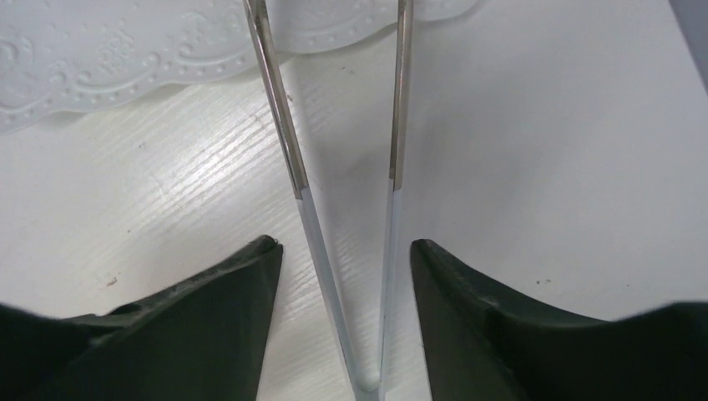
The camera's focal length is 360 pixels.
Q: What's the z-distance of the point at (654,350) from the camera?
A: Roughly 4 cm.
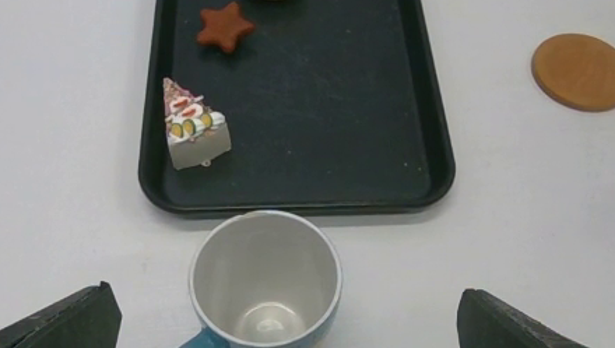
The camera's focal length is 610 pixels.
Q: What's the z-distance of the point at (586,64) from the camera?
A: Roughly 56 cm.
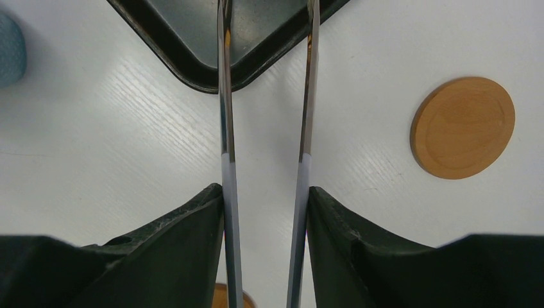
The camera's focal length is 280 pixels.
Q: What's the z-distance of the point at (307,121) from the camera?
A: Roughly 22 cm.
